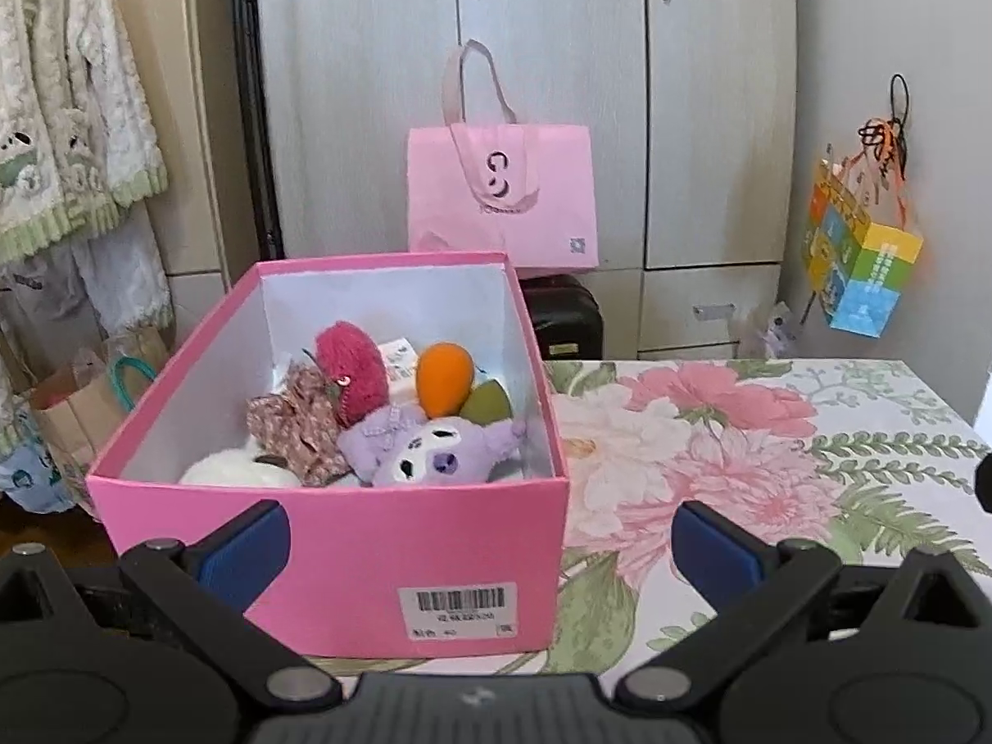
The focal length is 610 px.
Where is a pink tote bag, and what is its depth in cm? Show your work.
Pixel: (514, 188)
Opposite edges: (408, 160), (591, 156)
Span in the image = √((591 - 408)² + (160 - 156)²) = 183 px
Real span ≈ 30.9 cm
Depth = focal length × real span / span in the image = 610 × 30.9 / 183 = 103.0 cm
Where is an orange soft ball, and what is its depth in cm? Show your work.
Pixel: (446, 370)
Opposite edges: (415, 380), (473, 380)
Span in the image = 473 - 415 = 58 px
Real span ≈ 3.8 cm
Depth = focal length × real span / span in the image = 610 × 3.8 / 58 = 40.0 cm
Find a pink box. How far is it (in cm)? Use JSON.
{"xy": [364, 544], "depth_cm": 22.8}
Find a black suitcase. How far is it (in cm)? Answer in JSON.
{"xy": [564, 315], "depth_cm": 99.1}
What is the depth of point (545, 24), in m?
0.966
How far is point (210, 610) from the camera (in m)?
0.073
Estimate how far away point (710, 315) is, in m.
1.269
